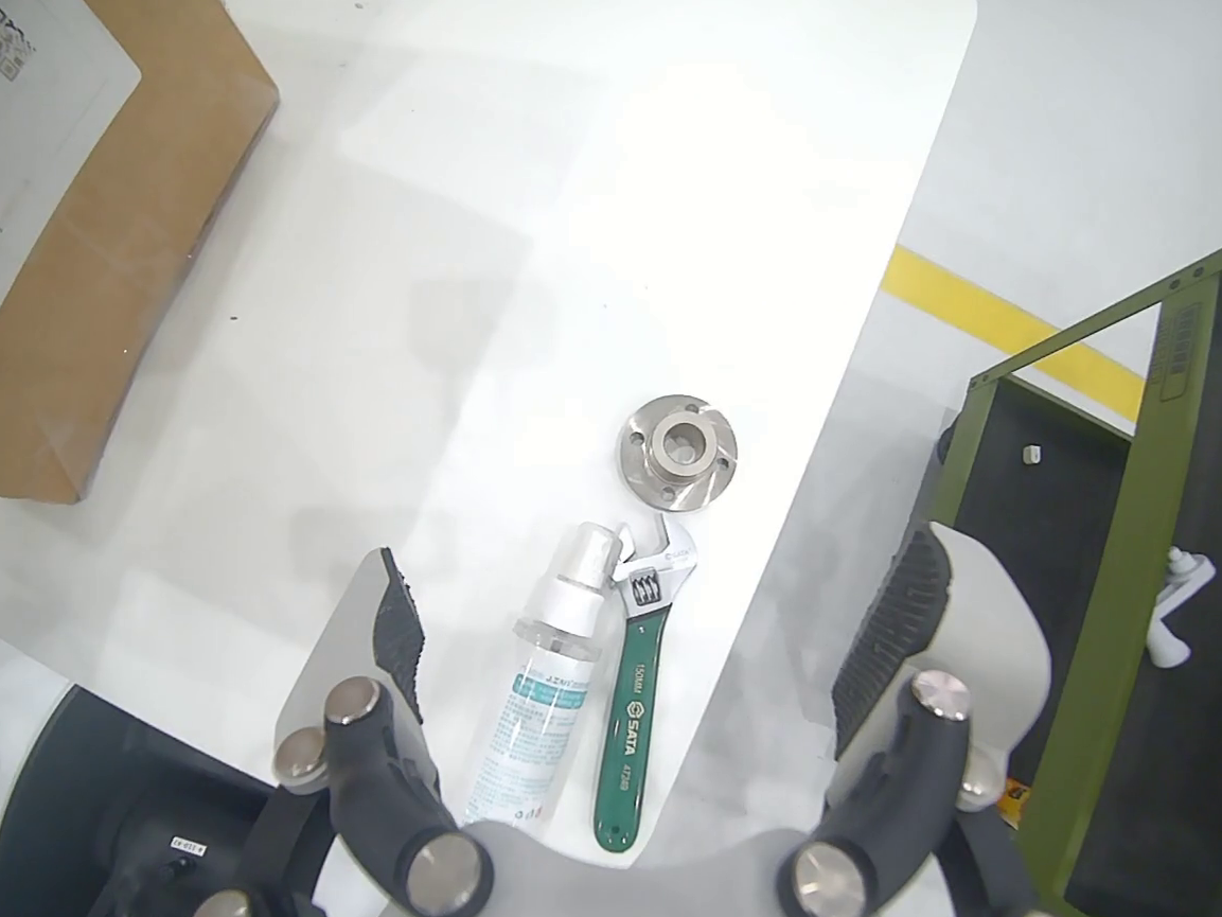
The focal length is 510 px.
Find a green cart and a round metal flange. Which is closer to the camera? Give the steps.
Green cart: pixel (1123, 621), depth ≈ 43.2 cm
Round metal flange: pixel (680, 447), depth ≈ 24.6 cm
Depths: 24.6 < 43.2
Closer to the camera: round metal flange
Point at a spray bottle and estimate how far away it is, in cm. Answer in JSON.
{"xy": [551, 683], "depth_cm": 20.5}
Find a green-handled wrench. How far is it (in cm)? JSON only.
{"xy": [635, 693], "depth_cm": 23.4}
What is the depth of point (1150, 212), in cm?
101.9
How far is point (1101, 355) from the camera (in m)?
0.954
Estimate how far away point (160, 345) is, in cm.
24.1
